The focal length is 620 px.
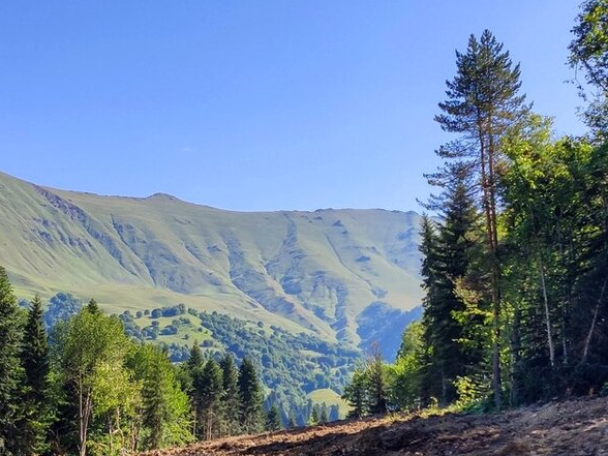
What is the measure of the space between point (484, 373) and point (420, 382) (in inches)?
456

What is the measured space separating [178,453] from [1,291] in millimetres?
25012

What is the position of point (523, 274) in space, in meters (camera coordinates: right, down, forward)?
(12.58, 2.71, 35.03)

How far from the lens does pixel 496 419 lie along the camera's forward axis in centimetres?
2364

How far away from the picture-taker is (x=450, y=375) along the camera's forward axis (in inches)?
1851

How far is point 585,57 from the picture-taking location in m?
22.1

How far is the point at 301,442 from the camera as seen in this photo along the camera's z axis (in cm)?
2691

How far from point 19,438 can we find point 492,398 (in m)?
38.7

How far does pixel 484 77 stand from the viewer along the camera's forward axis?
31316 millimetres

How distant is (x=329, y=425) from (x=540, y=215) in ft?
63.3

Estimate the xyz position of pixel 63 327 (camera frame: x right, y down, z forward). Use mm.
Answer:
(-26148, 10968, 67884)

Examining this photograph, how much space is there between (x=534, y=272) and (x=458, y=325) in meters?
9.27

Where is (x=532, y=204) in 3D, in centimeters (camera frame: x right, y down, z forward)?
(1234, -122, 3331)

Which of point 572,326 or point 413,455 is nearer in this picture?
point 413,455

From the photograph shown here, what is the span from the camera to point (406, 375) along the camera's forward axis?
232 ft

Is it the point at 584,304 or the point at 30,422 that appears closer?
the point at 584,304

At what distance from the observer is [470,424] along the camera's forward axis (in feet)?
74.6

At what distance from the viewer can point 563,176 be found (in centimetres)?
3331

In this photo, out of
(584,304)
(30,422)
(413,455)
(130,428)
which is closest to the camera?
(413,455)

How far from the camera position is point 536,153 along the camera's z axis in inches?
1350

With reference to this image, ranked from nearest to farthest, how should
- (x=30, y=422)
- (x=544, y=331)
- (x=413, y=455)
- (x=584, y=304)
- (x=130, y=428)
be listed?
(x=413, y=455) < (x=584, y=304) < (x=544, y=331) < (x=30, y=422) < (x=130, y=428)

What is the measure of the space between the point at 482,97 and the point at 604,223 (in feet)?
33.3

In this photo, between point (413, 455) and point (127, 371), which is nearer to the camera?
point (413, 455)
